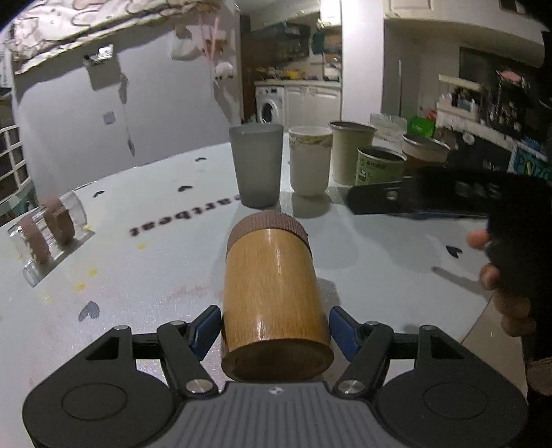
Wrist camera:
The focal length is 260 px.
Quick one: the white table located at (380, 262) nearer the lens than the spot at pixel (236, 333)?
No.
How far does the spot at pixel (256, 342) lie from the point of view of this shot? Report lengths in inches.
Approx. 4.4in.
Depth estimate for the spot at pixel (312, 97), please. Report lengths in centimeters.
Approx. 209.8cm.
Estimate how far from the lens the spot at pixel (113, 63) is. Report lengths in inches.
Approx. 28.6in.
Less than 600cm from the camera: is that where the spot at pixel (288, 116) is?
Yes.
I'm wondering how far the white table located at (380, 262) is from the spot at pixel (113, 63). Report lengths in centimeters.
Approx. 126.0cm.
